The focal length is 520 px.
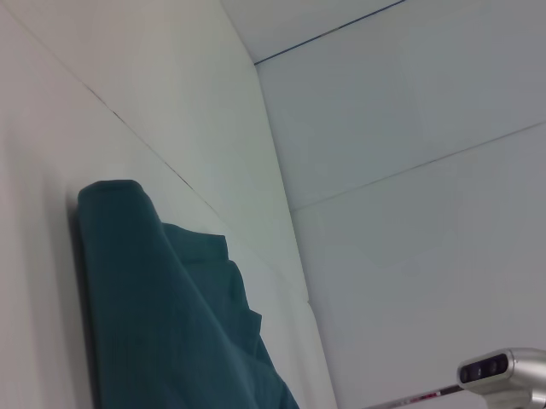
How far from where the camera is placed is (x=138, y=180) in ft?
1.35

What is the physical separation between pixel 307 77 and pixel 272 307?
62.5cm

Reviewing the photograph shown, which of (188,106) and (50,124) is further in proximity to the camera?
(188,106)

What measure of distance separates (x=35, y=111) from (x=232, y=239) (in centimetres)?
30.9

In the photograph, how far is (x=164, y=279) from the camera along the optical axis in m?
0.30

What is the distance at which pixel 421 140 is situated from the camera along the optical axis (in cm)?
98.0

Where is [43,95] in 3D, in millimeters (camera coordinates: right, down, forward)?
(-139, -70, 327)

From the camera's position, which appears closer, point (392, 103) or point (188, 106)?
point (188, 106)

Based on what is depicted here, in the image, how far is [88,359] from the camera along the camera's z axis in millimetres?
280

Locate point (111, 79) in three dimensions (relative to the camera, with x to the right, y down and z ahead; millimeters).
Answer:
(-128, -105, 429)

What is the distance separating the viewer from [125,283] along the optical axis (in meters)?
0.30

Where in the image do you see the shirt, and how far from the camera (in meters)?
[146,316], 0.293 meters

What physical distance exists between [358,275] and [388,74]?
0.43 meters

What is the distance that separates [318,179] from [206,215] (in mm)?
509

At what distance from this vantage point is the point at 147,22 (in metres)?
0.57

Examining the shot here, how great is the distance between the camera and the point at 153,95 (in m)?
0.51

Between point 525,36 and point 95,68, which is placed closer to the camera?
point 95,68

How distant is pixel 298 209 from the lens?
1001mm
